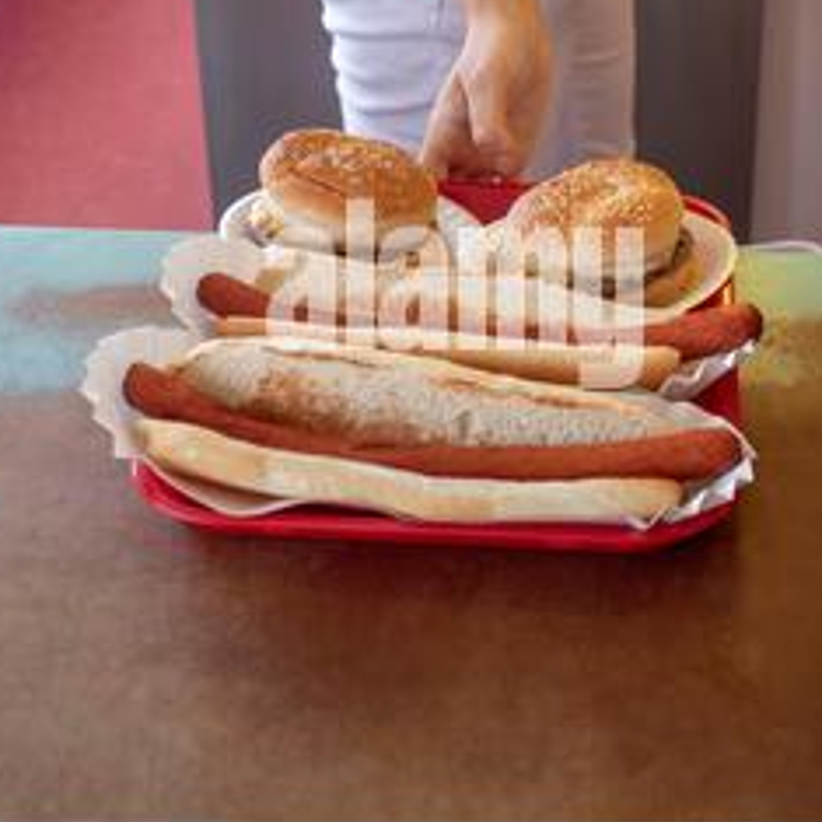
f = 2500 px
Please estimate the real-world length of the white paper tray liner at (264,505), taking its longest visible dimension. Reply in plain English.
close to 30.0 cm

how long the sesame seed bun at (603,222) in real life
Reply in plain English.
It's 9.0 cm long.

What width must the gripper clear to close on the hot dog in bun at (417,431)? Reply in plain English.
I'd estimate 6.6 cm.

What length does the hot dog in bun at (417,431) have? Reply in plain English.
25.9 cm or so.

